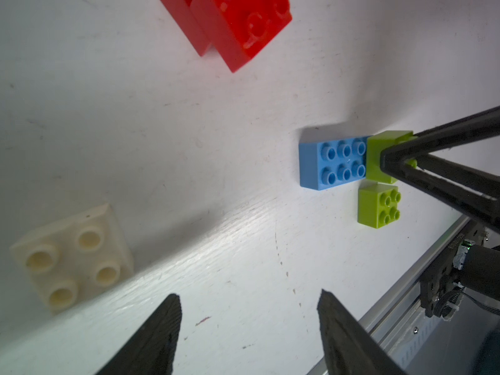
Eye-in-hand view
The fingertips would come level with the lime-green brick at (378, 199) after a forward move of 99 mm.
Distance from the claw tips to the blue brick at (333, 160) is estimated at 104 mm.
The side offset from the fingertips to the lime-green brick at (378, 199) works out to 113 mm right.
